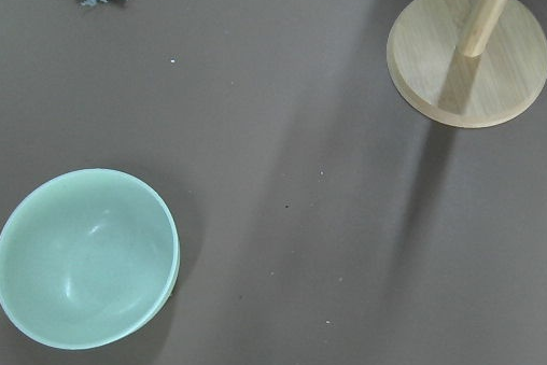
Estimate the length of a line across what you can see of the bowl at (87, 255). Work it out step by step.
Actual size ≈ 13.5 cm
Opposite edges: (58, 177), (113, 340)
Apparent size = sqrt((113 - 58)^2 + (340 - 177)^2) = 172 px
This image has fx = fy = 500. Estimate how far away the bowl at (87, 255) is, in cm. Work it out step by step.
Depth = focal length * actual size / apparent size = 500 * 13.5 / 172 = 39.2 cm
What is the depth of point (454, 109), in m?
0.450
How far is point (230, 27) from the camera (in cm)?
48.5
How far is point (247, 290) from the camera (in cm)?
41.5
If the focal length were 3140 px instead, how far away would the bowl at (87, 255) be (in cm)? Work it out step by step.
Depth = focal length * actual size / apparent size = 3140 * 13.5 / 172 = 246.5 cm
